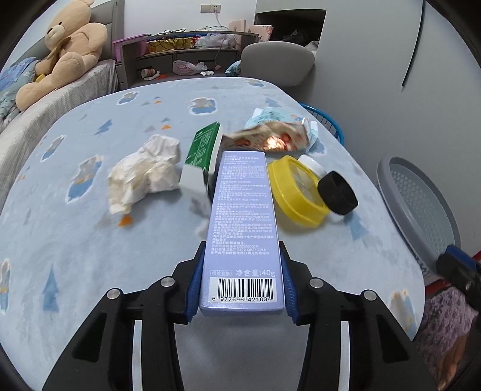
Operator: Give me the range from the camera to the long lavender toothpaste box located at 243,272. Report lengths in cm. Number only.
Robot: 9.4
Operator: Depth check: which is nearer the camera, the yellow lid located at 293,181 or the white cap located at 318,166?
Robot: yellow lid
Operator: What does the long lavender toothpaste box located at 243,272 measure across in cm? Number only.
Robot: 4.2
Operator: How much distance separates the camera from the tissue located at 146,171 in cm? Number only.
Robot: 15.5
